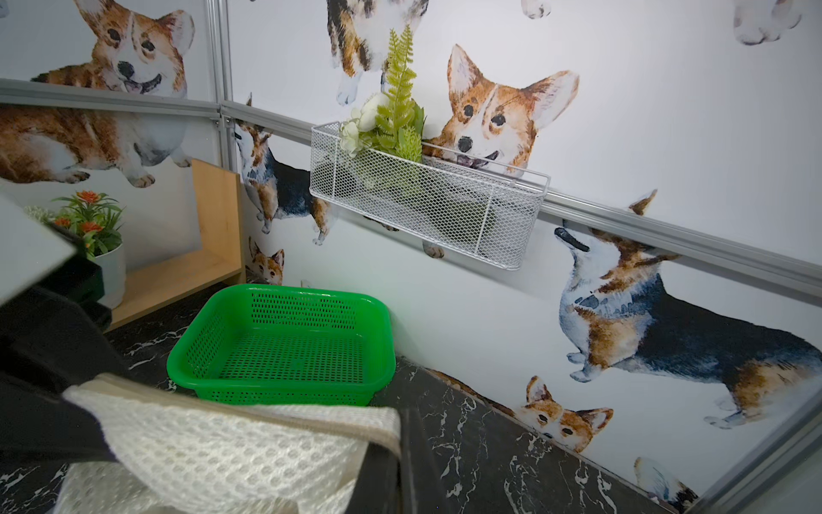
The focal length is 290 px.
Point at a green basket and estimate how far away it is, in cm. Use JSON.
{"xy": [272, 345], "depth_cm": 64.5}
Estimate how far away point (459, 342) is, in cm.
65.2
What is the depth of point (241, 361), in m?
0.59
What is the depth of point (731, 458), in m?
0.46
